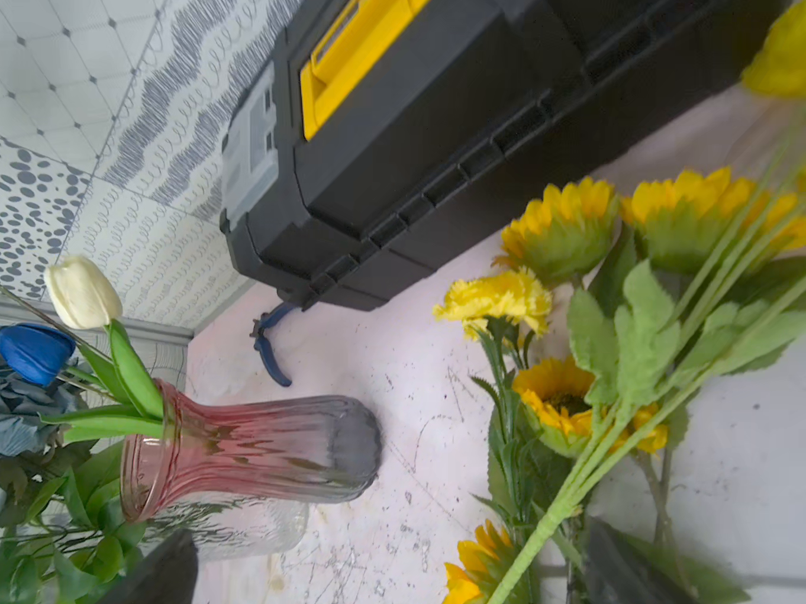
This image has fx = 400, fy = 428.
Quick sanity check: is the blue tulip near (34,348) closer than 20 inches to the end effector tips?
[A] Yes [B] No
A
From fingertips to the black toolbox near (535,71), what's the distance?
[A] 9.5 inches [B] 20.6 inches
A
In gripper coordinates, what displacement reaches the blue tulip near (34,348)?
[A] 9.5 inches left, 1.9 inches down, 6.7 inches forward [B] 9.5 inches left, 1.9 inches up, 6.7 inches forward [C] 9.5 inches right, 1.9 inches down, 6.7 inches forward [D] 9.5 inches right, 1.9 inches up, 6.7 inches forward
A
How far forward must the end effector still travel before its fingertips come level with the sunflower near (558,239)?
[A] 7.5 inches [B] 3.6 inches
A
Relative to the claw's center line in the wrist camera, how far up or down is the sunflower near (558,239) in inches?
0.7 inches up
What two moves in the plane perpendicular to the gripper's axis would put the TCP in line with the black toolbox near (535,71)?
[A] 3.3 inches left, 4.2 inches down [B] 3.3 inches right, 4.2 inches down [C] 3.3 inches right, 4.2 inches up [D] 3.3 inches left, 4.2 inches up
C
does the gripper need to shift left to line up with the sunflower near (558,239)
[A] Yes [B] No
B
